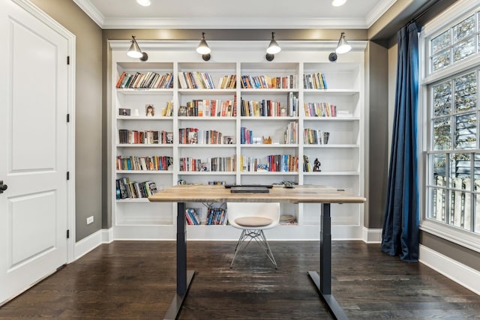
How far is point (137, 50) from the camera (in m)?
2.822
